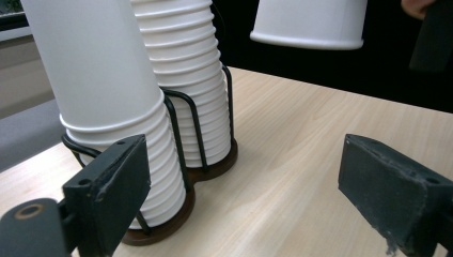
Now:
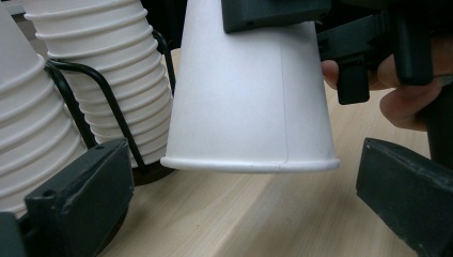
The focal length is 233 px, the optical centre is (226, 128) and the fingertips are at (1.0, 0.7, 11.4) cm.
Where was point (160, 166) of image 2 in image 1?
[218, 167]
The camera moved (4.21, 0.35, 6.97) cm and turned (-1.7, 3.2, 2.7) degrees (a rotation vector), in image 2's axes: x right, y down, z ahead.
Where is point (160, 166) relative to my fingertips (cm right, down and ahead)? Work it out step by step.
Same point in image 1: (218, 167)
Lens distortion: small
Without the rotation = (218, 167) rotated by (1.7, -3.2, -2.7) degrees = (207, 161)
Shift in x = 207 - 160 = 47 px
Pixels from centre = 207 - 226 = -19 px
Depth = (focal length × move right - pixels from centre × move ahead) / shift = (233 × 4.21 - (-19) × 6.97) / 47 = (980.93 - (-132.43)) / 47 = 1113.36 / 47 = 23.7 cm
Right of the camera = (x - centre x) × depth / focal length = (160 - 226) × 23.7 / 233 = -6.7 cm
Down from the camera = (y - centre y) × depth / focal length = (166 - 128) × 23.7 / 233 = 3.9 cm
Offset = (right, down, depth) - fingertips = (-6.7, 3.9, 23.7) - (1.0, 0.7, 11.4) = (-7.7, 3.2, 12.3) cm
Would closing now pinch that exact spot? no
